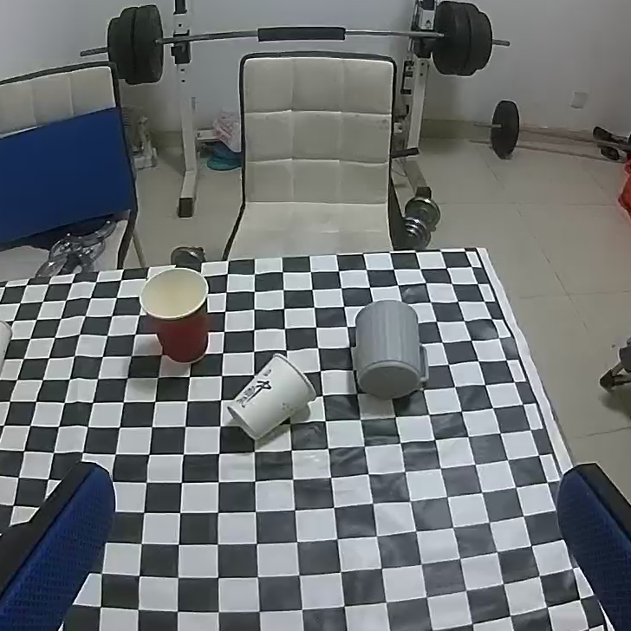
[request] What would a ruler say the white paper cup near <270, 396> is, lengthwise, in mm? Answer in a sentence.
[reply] The longest measurement of the white paper cup near <270, 396> is around 99 mm.
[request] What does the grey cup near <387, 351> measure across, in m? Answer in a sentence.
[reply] The breadth of the grey cup near <387, 351> is about 0.092 m.
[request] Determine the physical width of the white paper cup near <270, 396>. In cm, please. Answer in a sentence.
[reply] The real-world width of the white paper cup near <270, 396> is close to 6.6 cm.
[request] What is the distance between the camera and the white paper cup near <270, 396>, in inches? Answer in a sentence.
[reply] From the lens, the white paper cup near <270, 396> is about 24.9 in away.
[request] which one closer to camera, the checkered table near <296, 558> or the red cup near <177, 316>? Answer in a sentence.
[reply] In the depth comparison of the checkered table near <296, 558> and the red cup near <177, 316>, the closer one is the checkered table.
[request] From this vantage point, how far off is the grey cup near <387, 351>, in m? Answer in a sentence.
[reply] Relative to the camera, the grey cup near <387, 351> sits at a depth of 0.664 m.
